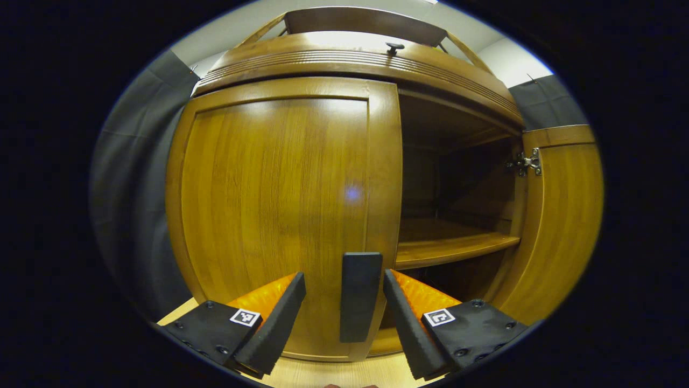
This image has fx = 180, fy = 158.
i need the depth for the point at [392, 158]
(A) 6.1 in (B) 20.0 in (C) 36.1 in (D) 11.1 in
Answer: A
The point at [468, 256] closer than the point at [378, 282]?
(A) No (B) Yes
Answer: A
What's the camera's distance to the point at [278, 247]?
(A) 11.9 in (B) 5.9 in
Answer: B
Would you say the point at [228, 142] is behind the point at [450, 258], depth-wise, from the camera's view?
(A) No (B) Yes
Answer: A
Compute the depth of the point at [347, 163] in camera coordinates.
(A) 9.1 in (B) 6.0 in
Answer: B
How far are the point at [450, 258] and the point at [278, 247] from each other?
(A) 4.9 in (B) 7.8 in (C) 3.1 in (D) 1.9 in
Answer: B
